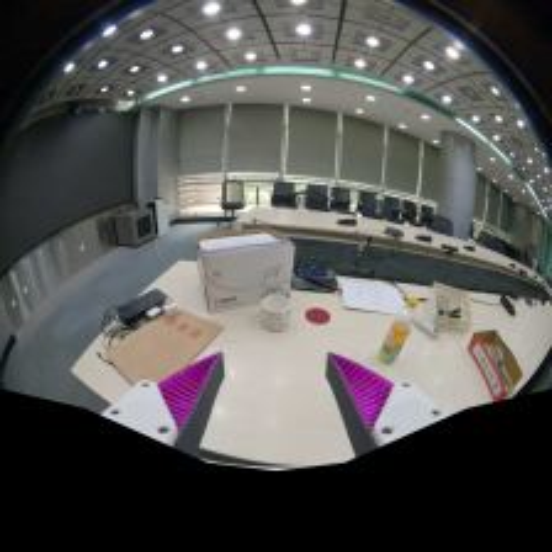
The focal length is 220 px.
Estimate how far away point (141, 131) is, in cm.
292.1
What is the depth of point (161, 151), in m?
3.566
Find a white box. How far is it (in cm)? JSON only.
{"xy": [245, 267], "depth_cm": 68.8}
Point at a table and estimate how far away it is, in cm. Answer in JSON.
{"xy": [296, 395], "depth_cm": 45.4}
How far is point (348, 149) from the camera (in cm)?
465.4
